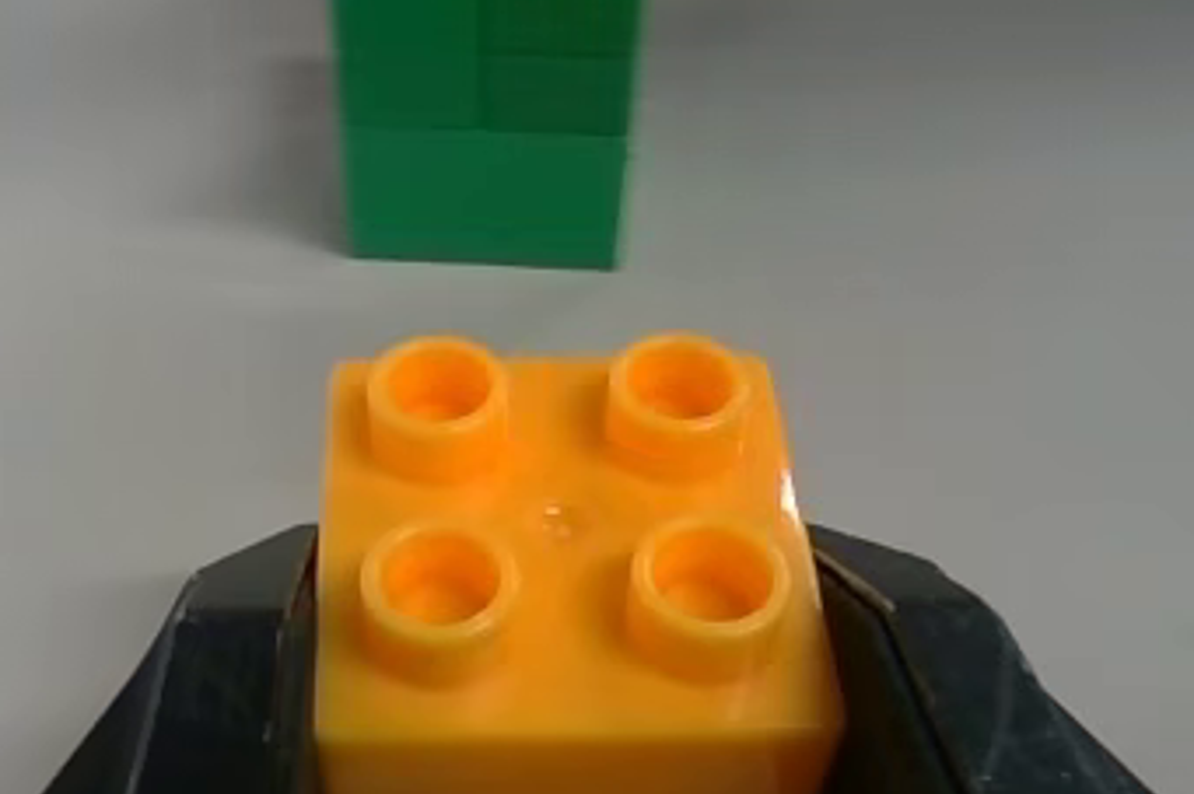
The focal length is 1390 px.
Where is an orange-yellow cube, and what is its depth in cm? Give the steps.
Location: (568, 652)
Edges: (318, 668), (829, 654)
Size in pixels = sqrt((829 - 318)**2 + (668 - 654)**2) = 511 px
True size ~ 3.0 cm
Distance from the camera = focal length * true size / size in pixels = 1390 * 3.0 / 511 = 8.2 cm
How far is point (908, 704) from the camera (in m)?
0.073
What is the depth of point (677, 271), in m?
0.148
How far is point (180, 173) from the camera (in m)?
0.159
